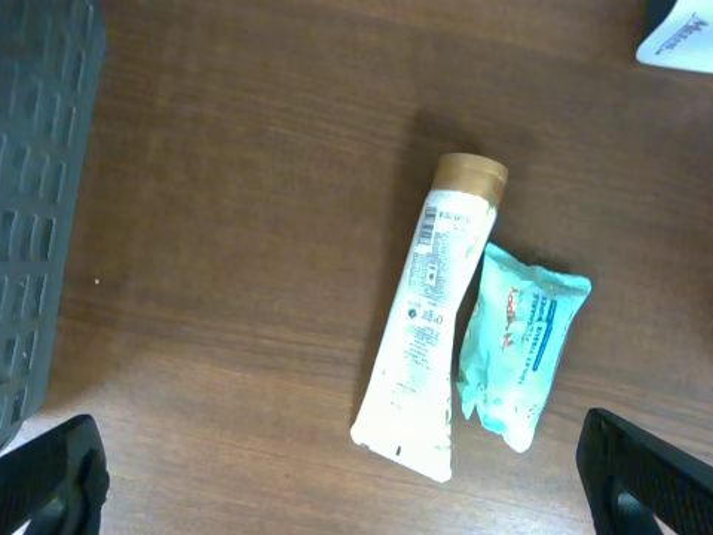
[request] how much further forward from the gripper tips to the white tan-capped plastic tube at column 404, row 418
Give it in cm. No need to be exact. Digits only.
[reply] 18
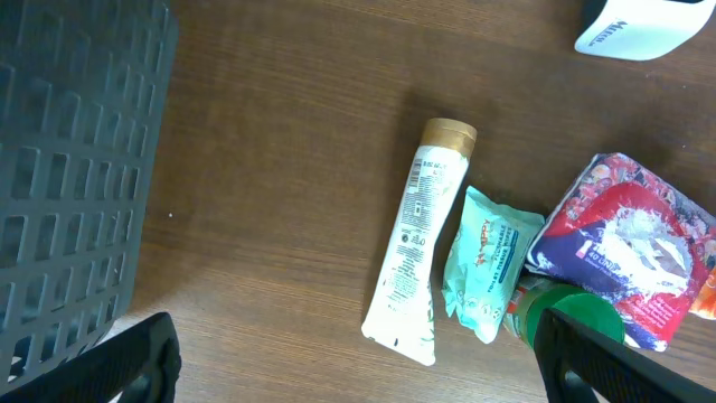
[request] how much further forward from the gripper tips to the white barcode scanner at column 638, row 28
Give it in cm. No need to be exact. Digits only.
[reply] 28
